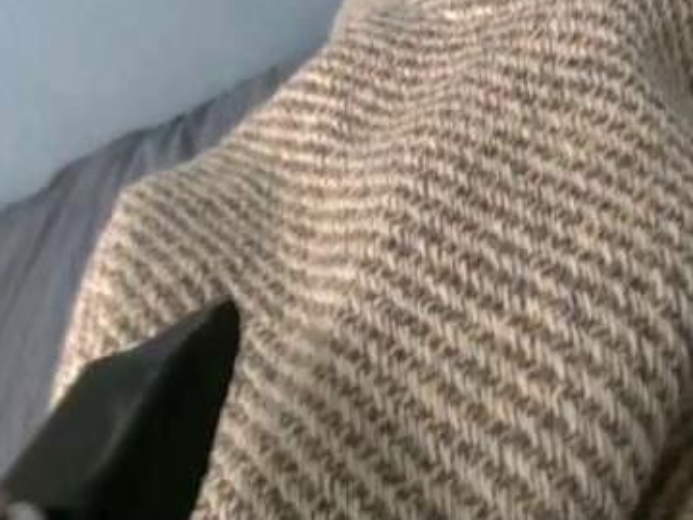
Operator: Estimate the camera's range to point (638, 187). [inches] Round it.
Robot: 5
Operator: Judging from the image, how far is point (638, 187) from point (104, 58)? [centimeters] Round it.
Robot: 64
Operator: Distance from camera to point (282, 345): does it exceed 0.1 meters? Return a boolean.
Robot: True
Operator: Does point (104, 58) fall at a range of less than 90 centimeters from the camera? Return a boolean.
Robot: True
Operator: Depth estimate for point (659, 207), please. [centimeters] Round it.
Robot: 13
